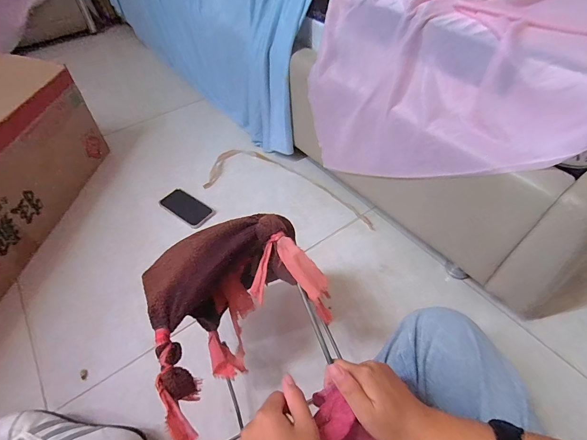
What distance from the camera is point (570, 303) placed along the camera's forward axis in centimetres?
68.2

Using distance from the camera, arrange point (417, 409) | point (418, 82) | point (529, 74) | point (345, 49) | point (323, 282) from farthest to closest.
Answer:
point (345, 49)
point (418, 82)
point (529, 74)
point (323, 282)
point (417, 409)

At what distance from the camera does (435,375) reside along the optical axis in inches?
16.98

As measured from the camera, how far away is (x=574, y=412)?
1.967 feet

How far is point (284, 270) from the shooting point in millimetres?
398

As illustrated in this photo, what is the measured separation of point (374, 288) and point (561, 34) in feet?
1.828

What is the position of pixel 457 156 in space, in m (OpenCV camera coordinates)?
(0.289, -0.111, 0.587)

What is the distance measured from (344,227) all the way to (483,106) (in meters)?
0.420

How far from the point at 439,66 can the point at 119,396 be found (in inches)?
32.28

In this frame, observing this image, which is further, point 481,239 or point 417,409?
point 481,239

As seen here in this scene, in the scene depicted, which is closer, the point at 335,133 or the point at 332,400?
the point at 332,400

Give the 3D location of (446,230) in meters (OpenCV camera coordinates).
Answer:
(0.320, 0.022, 0.697)

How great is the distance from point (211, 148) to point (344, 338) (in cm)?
82.2

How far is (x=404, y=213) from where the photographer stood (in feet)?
2.499

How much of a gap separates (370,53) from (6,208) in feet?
2.771

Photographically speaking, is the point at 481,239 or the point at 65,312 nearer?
the point at 481,239

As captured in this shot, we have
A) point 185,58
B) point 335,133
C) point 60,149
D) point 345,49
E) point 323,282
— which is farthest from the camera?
point 185,58

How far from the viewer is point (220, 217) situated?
2.868ft

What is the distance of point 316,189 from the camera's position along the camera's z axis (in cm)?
94.8

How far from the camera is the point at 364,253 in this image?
2.693ft

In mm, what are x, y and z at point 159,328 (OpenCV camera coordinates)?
(-167, 135, 403)

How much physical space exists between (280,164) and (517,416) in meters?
0.797

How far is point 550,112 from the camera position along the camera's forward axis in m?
0.496
